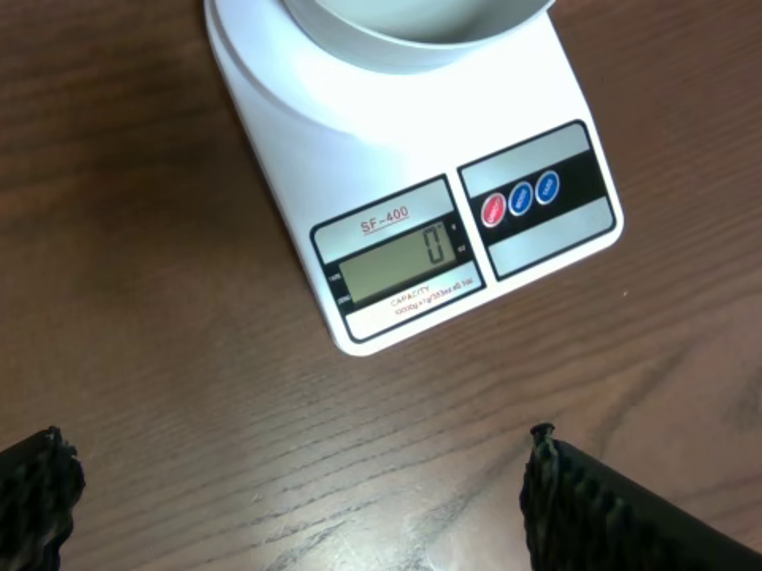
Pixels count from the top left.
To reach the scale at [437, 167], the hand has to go right.
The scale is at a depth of 22.9 cm.
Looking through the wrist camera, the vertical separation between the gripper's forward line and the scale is 1.9 cm up.
